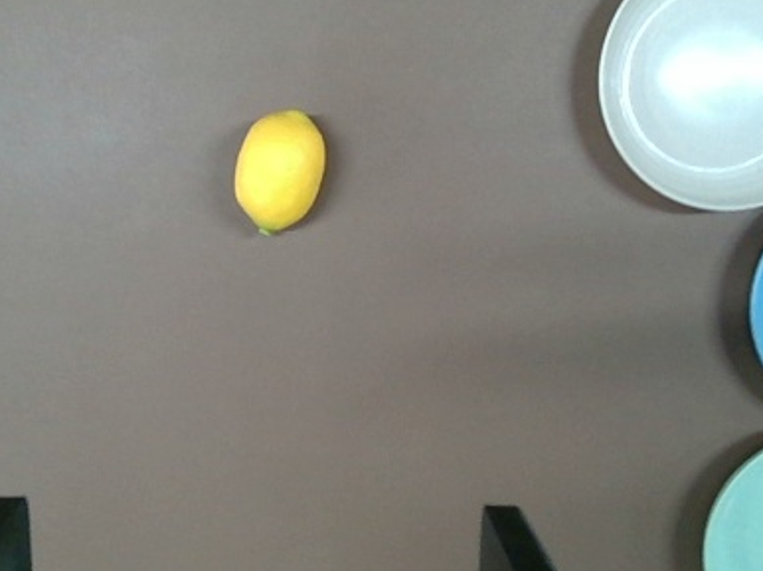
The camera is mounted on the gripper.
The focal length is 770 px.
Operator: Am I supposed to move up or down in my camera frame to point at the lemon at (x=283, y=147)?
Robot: Up
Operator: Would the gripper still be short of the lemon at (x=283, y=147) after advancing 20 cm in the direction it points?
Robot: Yes
